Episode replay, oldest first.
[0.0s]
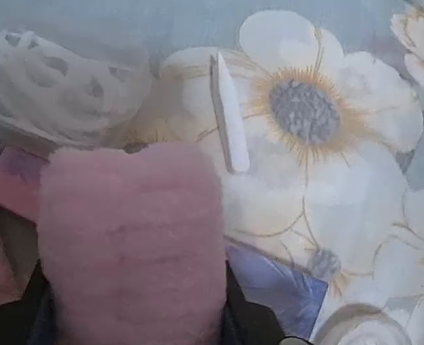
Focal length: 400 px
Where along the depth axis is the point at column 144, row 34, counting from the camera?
17.4cm.
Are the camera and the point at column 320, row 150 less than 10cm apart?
No.
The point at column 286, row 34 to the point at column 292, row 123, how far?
4.9cm.
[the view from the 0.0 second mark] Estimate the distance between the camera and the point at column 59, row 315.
9.3cm.
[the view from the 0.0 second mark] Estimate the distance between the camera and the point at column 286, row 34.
18.9cm.
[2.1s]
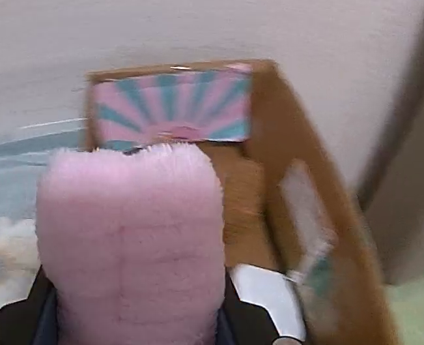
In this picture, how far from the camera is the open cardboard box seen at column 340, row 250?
23.8cm.
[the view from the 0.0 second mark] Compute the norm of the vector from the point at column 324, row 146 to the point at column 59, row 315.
12.6cm.
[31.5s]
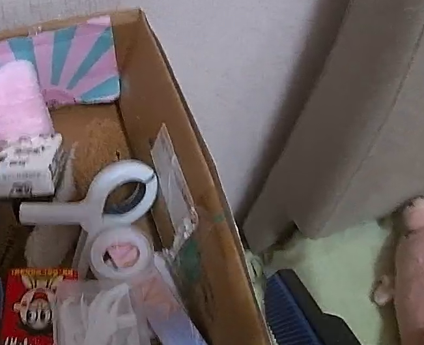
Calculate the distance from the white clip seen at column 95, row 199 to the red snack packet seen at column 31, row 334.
9.4cm.
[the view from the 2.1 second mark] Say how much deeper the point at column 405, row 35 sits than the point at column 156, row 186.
30.4cm.
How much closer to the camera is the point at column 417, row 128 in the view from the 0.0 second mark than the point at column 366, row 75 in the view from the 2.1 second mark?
23.5cm.
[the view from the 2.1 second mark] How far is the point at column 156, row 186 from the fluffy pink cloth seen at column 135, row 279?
2.3cm.
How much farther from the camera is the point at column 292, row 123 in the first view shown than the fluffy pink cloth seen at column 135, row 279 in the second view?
7.9cm.
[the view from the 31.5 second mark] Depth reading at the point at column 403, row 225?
56.1cm.
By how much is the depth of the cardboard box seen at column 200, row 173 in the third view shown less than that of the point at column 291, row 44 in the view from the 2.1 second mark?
15.5cm.
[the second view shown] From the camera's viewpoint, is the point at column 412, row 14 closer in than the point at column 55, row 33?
No.
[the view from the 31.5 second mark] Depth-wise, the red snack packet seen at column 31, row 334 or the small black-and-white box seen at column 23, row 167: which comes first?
The red snack packet.
